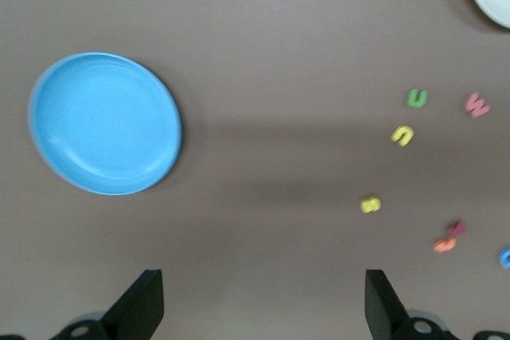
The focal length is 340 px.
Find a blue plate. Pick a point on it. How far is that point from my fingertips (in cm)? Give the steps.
Where the fingertips would meet: pixel (265, 276), depth ≈ 16.4 cm
Blue plate: pixel (105, 124), depth ≈ 47.6 cm
Ahead = object depth − fingertip depth = 47.6 − 16.4 = 31.2 cm
Right of the fingertips ≈ -24.3 cm
Down from the fingertips ≈ -9.3 cm
Straight-line distance = √(ahead² + right² + down²) = √(31.2² + (-24.3)² + (-9.3)²) = 40.6 cm
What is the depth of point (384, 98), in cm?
48.8
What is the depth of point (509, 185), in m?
0.53
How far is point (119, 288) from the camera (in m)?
0.56
